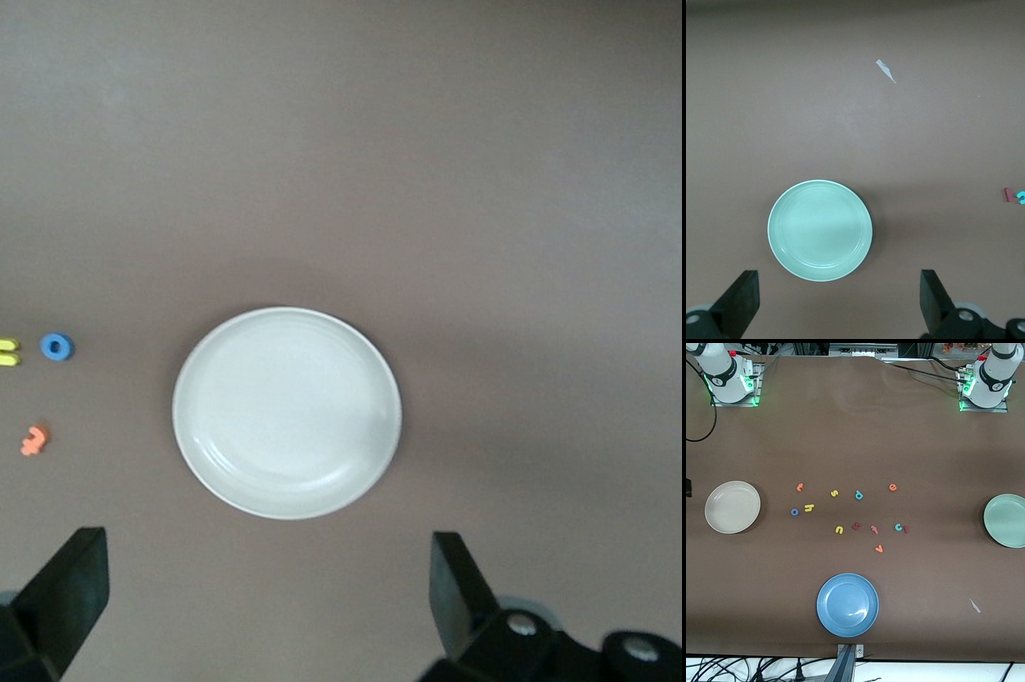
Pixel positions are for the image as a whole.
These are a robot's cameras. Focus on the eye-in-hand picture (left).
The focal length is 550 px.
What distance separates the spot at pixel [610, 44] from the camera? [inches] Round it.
Around 17 in
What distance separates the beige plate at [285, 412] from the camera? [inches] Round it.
Around 20 in
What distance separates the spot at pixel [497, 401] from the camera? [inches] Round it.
Around 20 in
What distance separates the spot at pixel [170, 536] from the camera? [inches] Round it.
Around 21 in
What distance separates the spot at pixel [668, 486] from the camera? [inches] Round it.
Around 21 in
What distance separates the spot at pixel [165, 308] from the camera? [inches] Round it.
Around 19 in
